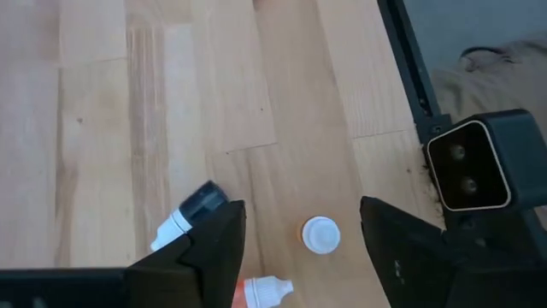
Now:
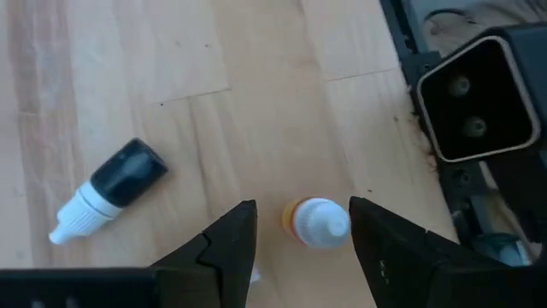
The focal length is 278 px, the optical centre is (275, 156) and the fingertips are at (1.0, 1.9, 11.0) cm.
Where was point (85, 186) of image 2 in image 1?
[175, 212]
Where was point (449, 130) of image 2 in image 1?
[451, 185]
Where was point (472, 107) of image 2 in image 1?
[466, 170]
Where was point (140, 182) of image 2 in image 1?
[211, 212]
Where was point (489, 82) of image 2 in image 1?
[477, 154]
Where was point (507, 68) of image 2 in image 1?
[489, 146]
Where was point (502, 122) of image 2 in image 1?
[487, 186]
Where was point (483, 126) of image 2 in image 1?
[475, 186]
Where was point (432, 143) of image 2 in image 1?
[438, 193]
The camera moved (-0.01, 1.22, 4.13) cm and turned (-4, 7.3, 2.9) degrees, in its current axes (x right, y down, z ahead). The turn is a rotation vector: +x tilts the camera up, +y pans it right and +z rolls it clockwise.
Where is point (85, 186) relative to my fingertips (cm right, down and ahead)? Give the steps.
In image 1: (175, 212)
Lens distortion: small
With the camera's turn undone = (175, 212) rotated by (4, -7.3, -2.9) degrees = (137, 201)
Parallax in x = 137 - 85 = 52 px
Pixels from centre = 137 - 275 = -138 px
Depth = (focal length · move right - pixels from centre · move ahead) / parallax = (278 · (-0.01) - (-138) · 4.13) / 52 = (-2.78 - (-569.94)) / 52 = 567.16 / 52 = 10.9 cm
Right of the camera ≈ -7.6 cm
Down from the camera ≈ 1.2 cm
Offset = (right, down, depth) - fingertips = (-7.6, 1.2, 10.9) - (1.0, 1.9, 11.0) = (-8.6, -0.7, -0.1) cm
Would the fingertips close on that exact spot? no
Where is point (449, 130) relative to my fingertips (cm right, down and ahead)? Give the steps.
In image 1: (451, 185)
Lens distortion: small
With the camera's turn undone = (451, 185) rotated by (4, -7.3, -2.9) degrees = (405, 157)
Parallax in x = 405 - 449 = -44 px
Pixels from centre = 405 - 275 = 130 px
Depth = (focal length · move right - pixels from centre · move ahead) / parallax = (278 · (-0.01) - 130 · 4.13) / (-44) = (-2.78 - 536.9) / (-44) = -539.68 / (-44) = 12.3 cm
Right of the camera = (x - centre x) · depth / focal length = (449 - 275) · 12.3 / 278 = 7.7 cm
Down from the camera = (y - centre y) · depth / focal length = (130 - 156) · 12.3 / 278 = -1.2 cm
Offset = (right, down, depth) - fingertips = (7.7, -1.2, 12.3) - (1.0, 1.9, 11.0) = (6.7, -3.1, 1.3) cm
Would the fingertips close on that exact spot? no
